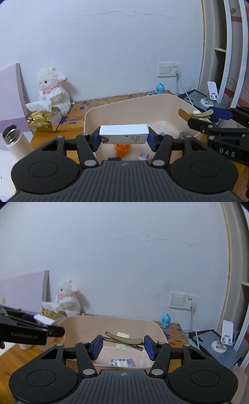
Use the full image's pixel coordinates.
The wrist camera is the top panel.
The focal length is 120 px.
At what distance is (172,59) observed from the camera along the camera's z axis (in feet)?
2.069

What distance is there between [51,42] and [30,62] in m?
0.159

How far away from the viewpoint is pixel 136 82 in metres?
0.647

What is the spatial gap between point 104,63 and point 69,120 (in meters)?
0.318

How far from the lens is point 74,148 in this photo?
0.292 ft

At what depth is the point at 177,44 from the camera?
1.937ft

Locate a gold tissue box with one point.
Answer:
[43,119]

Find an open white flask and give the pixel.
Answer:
(14, 143)

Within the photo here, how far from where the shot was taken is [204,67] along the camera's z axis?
69.2cm

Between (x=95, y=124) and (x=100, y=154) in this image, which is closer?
(x=100, y=154)

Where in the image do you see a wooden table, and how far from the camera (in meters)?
[75,126], 0.421 meters

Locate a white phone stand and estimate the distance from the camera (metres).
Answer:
[212, 93], 0.530 metres

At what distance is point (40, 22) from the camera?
35.0 cm

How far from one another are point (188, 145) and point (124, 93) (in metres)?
0.591

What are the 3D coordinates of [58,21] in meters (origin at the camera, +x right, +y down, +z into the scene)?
(-0.317, -0.378, 0.384)

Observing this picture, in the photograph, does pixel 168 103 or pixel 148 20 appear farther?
pixel 148 20

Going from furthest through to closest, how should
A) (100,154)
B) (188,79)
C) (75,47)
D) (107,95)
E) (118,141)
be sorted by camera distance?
(188,79), (107,95), (75,47), (100,154), (118,141)

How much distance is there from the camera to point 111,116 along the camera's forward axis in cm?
34.7

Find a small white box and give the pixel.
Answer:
(124, 136)

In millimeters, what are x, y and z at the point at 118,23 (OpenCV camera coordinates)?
(-30, -374, 470)

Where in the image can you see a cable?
(182, 86)

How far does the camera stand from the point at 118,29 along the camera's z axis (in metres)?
0.485

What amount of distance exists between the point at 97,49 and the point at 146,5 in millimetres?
354
